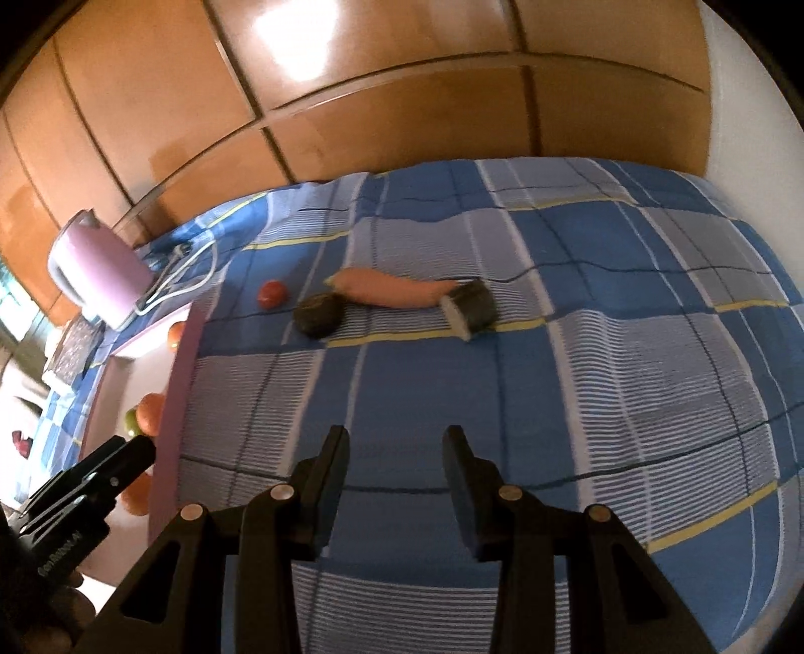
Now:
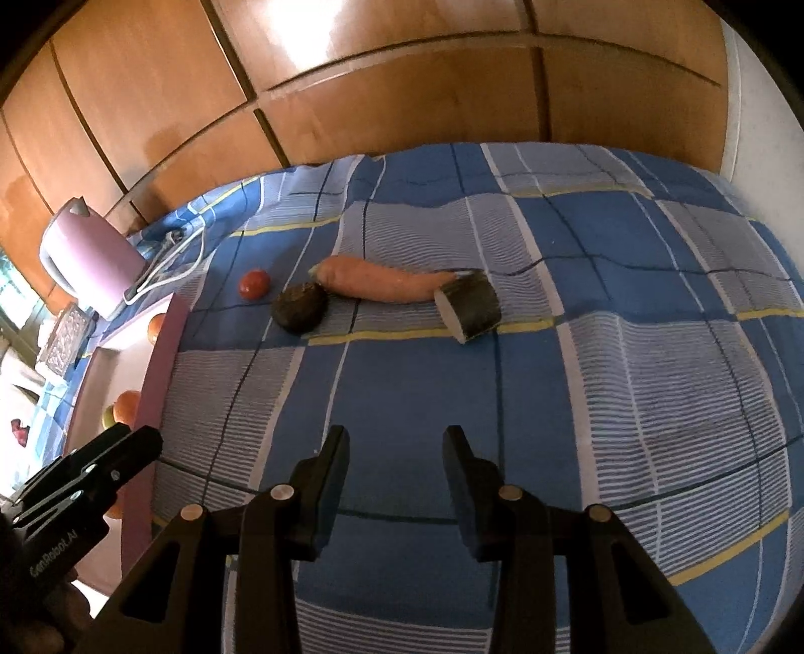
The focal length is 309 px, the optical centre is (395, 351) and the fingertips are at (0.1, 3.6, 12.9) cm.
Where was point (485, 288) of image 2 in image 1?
[484, 293]
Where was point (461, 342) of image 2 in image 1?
[465, 340]
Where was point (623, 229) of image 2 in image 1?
[608, 236]
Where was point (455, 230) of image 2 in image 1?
[455, 243]
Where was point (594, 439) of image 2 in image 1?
[583, 415]
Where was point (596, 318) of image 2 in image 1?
[581, 315]
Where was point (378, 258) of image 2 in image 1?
[387, 269]
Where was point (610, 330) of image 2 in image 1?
[595, 324]
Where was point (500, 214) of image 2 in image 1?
[496, 227]
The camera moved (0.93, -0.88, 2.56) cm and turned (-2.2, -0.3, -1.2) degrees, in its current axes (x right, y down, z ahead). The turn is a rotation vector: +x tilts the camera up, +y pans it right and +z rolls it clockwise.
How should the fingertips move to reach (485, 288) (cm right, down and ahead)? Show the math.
Same point in image 1: (484, 293)
Lens distortion: small
Corrected for the turn = (484, 293) rotated by (2.2, 0.3, 1.2) degrees = (488, 282)
Disparity in y = 282 − 288 = -6 px, too small to triangulate
Estimated depth ≈ 15.6 cm
Right of the camera ≈ 4.8 cm
Down from the camera ≈ -3.3 cm
Offset = (right, down, depth) − fingertips = (4.8, -3.3, 15.6) − (0.1, 3.6, 12.9) = (4.7, -6.9, 2.7) cm
Would the fingertips close on that exact spot? no
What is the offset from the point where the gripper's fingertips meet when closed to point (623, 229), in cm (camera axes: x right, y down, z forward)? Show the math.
Same point in image 1: (608, 236)
Lens distortion: too large to triangulate
Estimated depth ≈ 18.5 cm
Right of the camera ≈ 18.5 cm
Down from the camera ≈ -9.9 cm
Offset = (right, down, depth) − fingertips = (18.5, -9.9, 18.5) − (0.1, 3.6, 12.9) = (18.4, -13.5, 5.6) cm
Would the fingertips close on that exact spot? no
